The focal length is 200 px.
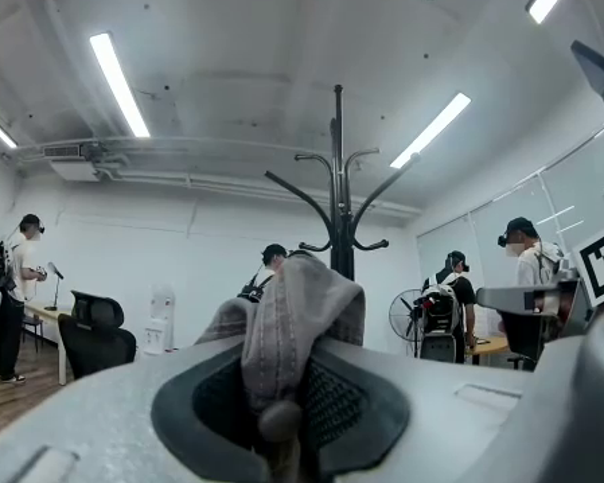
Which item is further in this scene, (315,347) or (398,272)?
(398,272)

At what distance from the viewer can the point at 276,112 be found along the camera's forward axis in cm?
280.0

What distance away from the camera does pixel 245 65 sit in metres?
2.008

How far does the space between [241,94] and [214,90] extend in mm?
389

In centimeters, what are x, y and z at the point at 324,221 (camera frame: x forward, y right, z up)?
(50.0, 5.7, 5.0)

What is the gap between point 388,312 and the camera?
325.1 centimetres

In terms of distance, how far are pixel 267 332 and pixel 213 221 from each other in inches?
129.69

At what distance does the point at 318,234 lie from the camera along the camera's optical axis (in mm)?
3490

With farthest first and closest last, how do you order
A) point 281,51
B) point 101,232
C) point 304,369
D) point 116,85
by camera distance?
1. point 101,232
2. point 281,51
3. point 116,85
4. point 304,369

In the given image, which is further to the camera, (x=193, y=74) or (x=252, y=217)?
(x=252, y=217)

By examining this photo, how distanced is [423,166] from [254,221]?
10.301ft

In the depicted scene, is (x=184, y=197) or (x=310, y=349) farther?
(x=184, y=197)

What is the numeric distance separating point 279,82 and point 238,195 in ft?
6.158

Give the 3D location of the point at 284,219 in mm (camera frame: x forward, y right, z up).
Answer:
(3403, -291, 365)

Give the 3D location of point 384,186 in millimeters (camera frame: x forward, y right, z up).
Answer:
(450, 190, 125)

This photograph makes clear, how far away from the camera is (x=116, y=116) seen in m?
1.953

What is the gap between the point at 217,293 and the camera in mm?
2727

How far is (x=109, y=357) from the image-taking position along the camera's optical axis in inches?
27.55

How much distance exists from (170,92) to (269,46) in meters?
1.520

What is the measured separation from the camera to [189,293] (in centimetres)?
260.4

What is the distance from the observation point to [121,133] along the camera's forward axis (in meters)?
2.260

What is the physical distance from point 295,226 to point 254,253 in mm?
828

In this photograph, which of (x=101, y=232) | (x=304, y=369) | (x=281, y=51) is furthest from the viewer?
(x=101, y=232)
